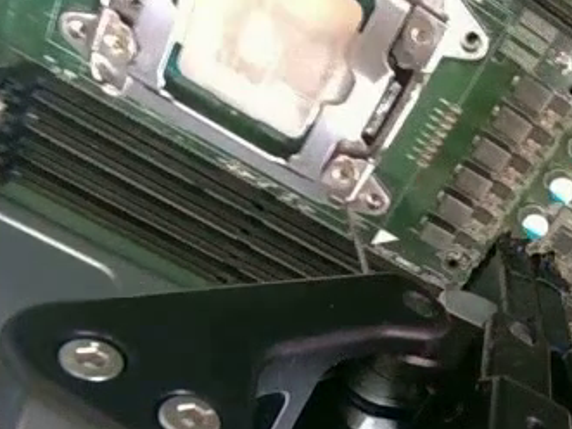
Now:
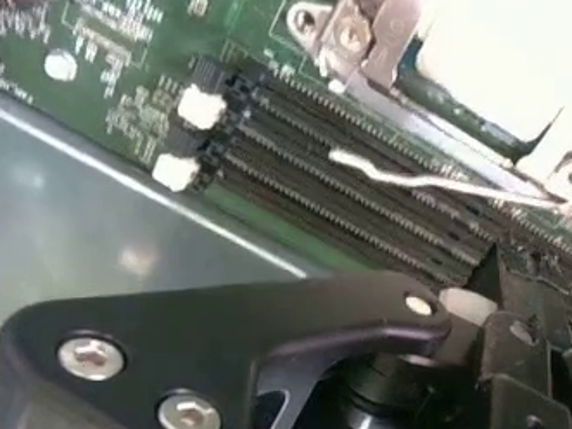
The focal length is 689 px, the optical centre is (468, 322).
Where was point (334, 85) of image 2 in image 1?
[109, 88]
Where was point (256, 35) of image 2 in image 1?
[34, 41]
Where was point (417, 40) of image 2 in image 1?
[178, 45]
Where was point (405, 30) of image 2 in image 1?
[163, 36]
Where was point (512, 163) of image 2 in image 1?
[284, 160]
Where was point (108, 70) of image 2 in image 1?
out of view
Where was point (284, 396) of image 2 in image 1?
on the gripper
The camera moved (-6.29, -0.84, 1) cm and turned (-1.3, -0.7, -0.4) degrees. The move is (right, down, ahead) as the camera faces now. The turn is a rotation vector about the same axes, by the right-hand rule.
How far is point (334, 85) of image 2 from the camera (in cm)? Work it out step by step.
In image 1: (109, 88)
Lens distortion: small
Without the rotation = (109, 88) rotated by (1.3, 0.7, 0.4) degrees = (119, 69)
Parallax in x = 119 - 334 = -215 px
Pixels from centre = 119 - 468 = -349 px
Depth = (focal length * move right - pixels from centre * move ahead) / parallax = (689 * (-6.29) - (-349) * 1) / (-215) = (-4333.81 - (-349)) / (-215) = -3984.81 / (-215) = 18.5 cm
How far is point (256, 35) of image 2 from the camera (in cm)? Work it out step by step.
In image 1: (34, 41)
Lens distortion: too large to triangulate
Depth ~ 18.0 cm
